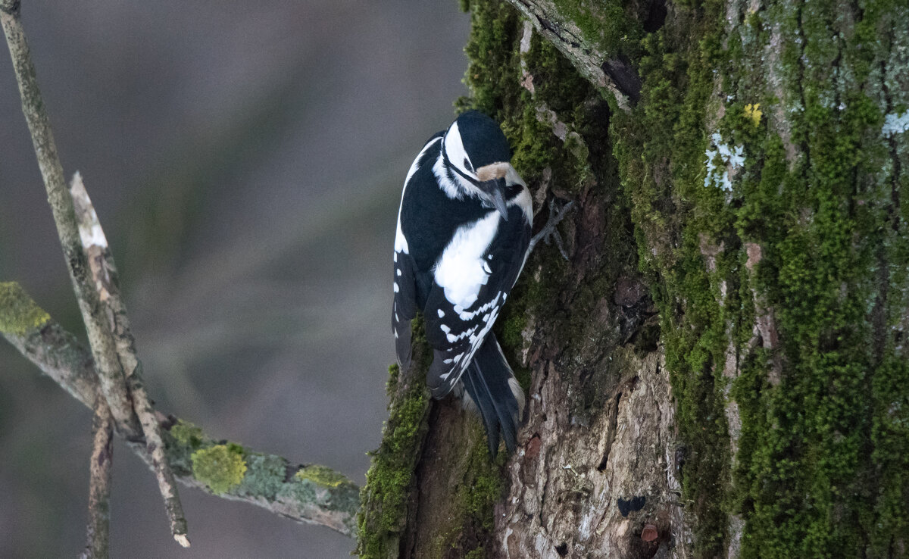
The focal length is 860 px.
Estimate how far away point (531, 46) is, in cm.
49.7
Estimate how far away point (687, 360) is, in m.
0.406
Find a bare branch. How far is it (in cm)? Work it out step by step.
Location: (124, 347)
Edge pixels: (76, 176), (185, 546)
Span in the image = sqrt((185 - 76)^2 + (546 - 176)^2) = 386 px
Physical span: about 23.0 cm
Distance = focal length * physical span / span in the image = 860 * 23.0 / 386 = 51.2 cm
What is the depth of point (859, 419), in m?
0.361
